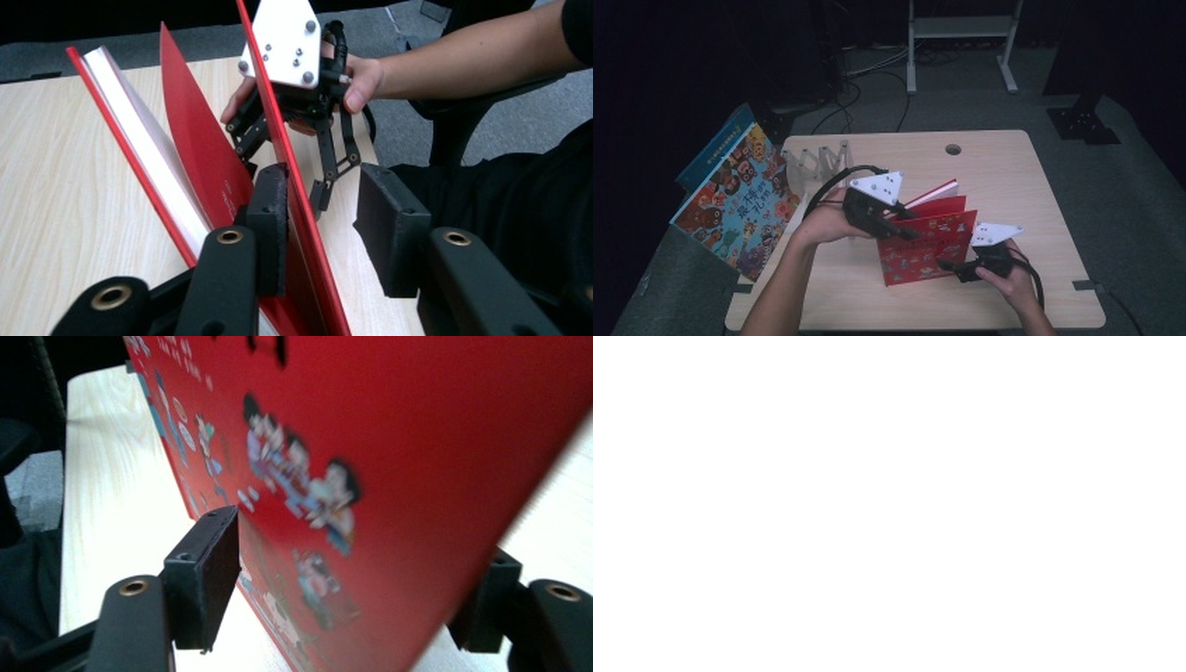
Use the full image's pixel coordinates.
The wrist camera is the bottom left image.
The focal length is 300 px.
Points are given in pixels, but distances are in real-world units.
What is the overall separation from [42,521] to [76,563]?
1.236m

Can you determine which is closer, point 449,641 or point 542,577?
point 449,641

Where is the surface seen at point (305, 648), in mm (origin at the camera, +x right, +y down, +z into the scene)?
(4, 56, 119)

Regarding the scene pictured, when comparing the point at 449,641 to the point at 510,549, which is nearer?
the point at 449,641

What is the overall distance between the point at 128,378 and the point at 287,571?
419 mm

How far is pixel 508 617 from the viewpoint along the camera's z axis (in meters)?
0.065

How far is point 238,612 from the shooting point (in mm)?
174

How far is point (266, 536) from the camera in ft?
0.295

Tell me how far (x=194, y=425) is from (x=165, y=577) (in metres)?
0.061

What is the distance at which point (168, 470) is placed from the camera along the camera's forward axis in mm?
266

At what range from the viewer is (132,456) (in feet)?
0.925

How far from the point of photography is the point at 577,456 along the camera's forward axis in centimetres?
24.7

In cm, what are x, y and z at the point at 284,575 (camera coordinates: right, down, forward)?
(-0.4, 2.4, 10.4)

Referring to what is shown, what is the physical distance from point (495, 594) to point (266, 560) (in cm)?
7.4

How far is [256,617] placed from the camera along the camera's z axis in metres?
0.171

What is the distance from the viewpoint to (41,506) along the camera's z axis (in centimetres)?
120.3

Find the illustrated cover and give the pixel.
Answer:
[392, 462]

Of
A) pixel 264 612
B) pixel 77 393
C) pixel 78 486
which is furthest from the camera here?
pixel 77 393
